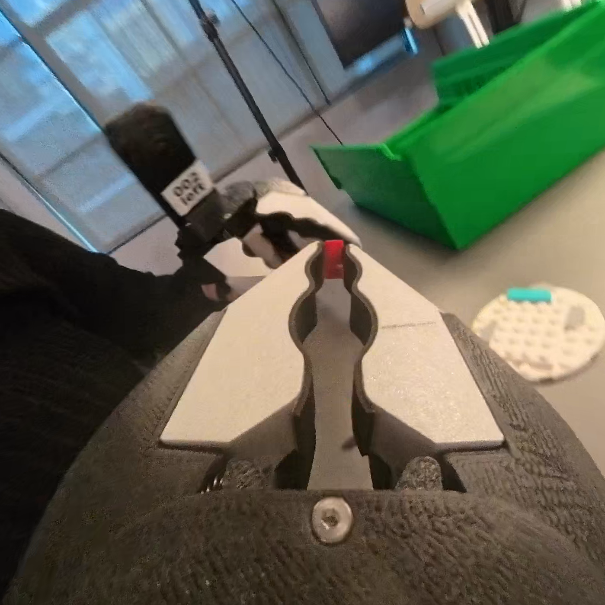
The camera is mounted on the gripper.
Q1. Give the range difference of the point at column 297, row 169 relative to the red brick located at column 333, row 259.
A1. 260.1 cm.

Q2. How much distance lies between the red brick located at column 333, row 259 and the point at column 160, row 27, point to point?
A2. 305.7 cm.

Q3. Find which of the point at column 334, row 200 and the point at column 180, row 187 lies farther from the camera.
A3. The point at column 334, row 200.

Q4. Estimate the camera's range to the point at column 493, row 283.
A4. 22.5 cm.

Q5. How far does the point at column 571, row 363 lie from the point of view of this shot?
A5. 15.3 cm.

Q6. Please identify which of the point at column 361, row 9 and the point at column 160, row 27 is nearest the camera.
A6. The point at column 361, row 9.

Q7. So how far is the point at column 361, row 9 from the point at column 571, row 363?
A7. 147.7 cm.

